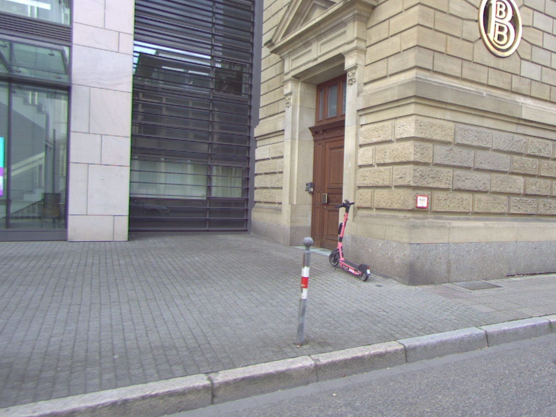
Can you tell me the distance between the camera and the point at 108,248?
8489 mm

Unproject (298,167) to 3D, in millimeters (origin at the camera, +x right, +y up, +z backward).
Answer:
(525, 969, -9965)

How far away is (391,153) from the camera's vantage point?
6.86 meters

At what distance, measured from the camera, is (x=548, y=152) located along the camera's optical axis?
26.5 ft

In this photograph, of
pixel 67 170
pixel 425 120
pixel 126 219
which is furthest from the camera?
pixel 126 219

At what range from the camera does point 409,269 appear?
6469mm

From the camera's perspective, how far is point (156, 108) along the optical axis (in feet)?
35.9

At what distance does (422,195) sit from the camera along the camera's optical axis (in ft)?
21.5

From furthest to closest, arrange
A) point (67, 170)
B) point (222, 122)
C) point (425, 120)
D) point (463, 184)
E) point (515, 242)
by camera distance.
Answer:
point (222, 122) > point (67, 170) > point (515, 242) > point (463, 184) > point (425, 120)

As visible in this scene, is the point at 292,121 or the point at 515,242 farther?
the point at 292,121

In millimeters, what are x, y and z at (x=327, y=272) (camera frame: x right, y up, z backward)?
(878, -1067, -6901)

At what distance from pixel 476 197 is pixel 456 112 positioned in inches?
62.2

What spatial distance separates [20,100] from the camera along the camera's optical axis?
2374 cm

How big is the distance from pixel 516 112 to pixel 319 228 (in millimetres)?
4896

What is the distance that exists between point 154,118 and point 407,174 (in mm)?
7232

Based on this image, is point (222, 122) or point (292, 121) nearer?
point (292, 121)

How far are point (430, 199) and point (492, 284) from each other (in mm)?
1779

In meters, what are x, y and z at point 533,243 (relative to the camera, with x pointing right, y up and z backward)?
(5.28, -0.69, -7.84)

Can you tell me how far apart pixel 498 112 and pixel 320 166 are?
410 cm

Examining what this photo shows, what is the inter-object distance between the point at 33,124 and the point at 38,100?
53.1 inches

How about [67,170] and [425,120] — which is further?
[67,170]

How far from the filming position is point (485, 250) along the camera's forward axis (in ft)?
23.8

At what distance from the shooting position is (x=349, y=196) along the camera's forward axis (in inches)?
306
